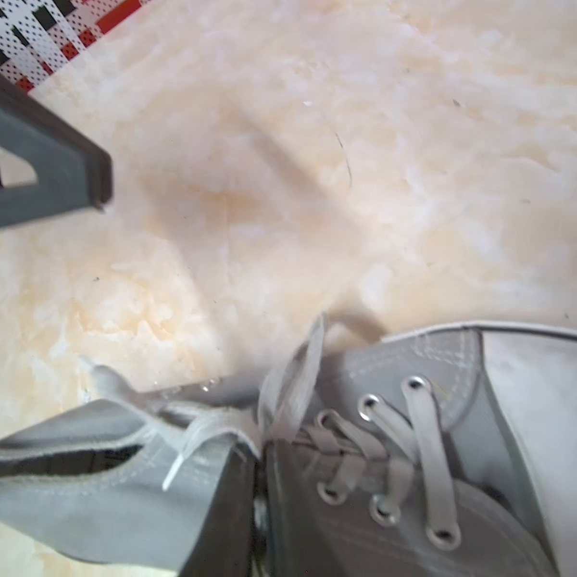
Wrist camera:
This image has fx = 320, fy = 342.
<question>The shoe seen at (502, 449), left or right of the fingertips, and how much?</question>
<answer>7.5 cm to the right, roughly.</answer>
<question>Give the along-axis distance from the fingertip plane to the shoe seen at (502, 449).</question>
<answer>Around 0.6 cm to go.</answer>
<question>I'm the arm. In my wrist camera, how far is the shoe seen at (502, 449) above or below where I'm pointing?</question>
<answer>That's 0.1 cm up, gripper frame.</answer>
